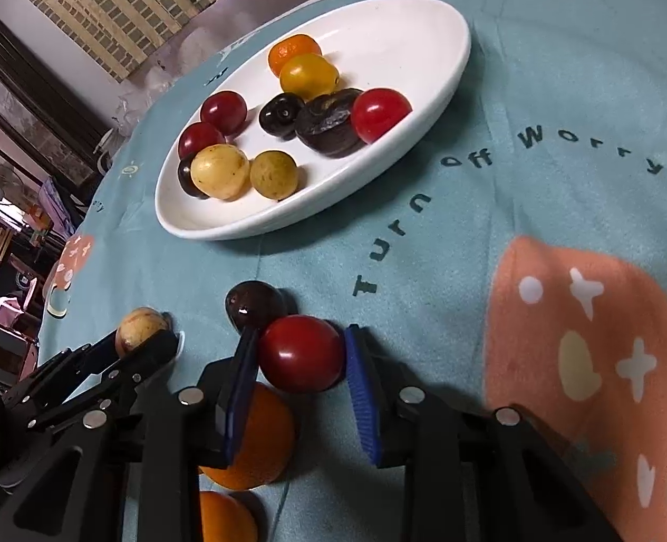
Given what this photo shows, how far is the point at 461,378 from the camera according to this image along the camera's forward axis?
0.323 ft

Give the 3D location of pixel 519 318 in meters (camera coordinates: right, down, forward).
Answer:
(0.061, 0.016, 0.093)

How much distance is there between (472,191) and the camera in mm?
126

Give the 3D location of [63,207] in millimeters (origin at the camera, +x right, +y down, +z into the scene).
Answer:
(-1573, -355, 1387)

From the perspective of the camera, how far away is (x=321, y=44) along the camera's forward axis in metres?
0.250

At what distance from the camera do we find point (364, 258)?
141mm

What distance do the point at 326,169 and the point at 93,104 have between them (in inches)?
66.45

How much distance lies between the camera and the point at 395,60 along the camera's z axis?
0.628ft

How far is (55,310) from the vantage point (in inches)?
12.44

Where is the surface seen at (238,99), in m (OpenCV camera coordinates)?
(-0.078, -0.145, 0.239)

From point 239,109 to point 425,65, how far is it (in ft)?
0.511

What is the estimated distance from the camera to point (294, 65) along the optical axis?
19.2cm

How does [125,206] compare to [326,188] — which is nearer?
[326,188]

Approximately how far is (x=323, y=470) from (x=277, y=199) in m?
0.134

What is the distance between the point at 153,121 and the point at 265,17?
64.4 cm

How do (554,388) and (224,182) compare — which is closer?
(554,388)

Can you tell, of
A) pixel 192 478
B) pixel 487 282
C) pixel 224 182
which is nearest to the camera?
pixel 192 478

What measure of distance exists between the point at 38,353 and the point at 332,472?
0.450 meters

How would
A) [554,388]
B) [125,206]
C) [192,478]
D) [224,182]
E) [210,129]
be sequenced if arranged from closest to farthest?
1. [192,478]
2. [554,388]
3. [224,182]
4. [210,129]
5. [125,206]

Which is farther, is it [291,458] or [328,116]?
[328,116]

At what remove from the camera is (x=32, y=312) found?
7.947 feet

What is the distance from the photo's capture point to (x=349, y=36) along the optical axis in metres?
0.233
